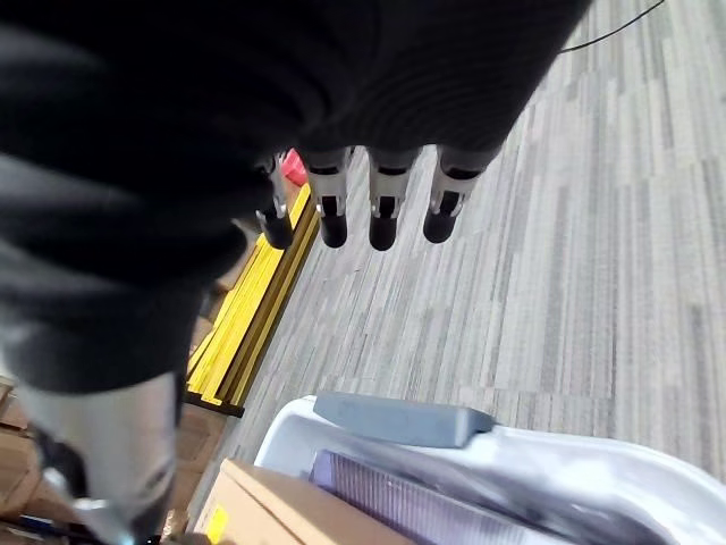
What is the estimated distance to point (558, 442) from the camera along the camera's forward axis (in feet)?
0.494

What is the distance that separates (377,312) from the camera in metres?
1.182

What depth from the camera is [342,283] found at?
1.463 meters

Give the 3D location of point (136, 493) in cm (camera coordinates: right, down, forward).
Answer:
(-4.6, 4.5, 7.9)

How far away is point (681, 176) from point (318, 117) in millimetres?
867

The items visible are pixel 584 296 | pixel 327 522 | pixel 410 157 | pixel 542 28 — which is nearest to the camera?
pixel 542 28

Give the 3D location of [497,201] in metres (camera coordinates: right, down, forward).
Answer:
(0.412, -0.238, 0.981)

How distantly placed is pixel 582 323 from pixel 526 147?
0.557 meters

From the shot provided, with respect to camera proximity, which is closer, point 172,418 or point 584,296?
point 172,418

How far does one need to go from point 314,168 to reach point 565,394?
68.0 centimetres

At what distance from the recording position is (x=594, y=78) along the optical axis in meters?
0.910

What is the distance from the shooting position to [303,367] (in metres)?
1.403

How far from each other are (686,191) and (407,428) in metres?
0.756

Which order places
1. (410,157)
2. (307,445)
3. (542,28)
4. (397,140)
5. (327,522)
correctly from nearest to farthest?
(542,28) < (397,140) < (410,157) < (327,522) < (307,445)

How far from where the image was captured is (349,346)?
1.216m

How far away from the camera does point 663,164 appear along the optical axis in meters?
0.687

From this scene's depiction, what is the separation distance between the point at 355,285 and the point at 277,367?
0.541 metres

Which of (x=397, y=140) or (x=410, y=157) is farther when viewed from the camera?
(x=410, y=157)

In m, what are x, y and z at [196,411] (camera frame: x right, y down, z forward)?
(-0.668, 0.549, 1.612)

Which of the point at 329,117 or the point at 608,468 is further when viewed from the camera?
the point at 608,468

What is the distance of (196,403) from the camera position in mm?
1558

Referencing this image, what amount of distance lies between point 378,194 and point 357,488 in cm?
18.7

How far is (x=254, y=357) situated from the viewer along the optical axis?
1.732 meters
